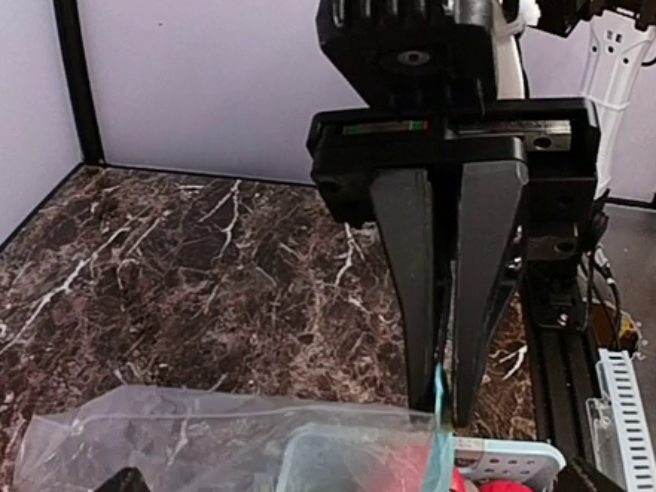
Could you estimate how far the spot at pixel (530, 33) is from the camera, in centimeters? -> 61.8 cm
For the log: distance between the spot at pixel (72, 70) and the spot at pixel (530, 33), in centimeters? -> 73.0 cm
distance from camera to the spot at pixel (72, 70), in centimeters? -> 76.3 cm
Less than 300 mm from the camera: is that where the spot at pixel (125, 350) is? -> No
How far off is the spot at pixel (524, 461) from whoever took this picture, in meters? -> 0.344 m
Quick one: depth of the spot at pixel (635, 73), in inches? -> 16.3 in
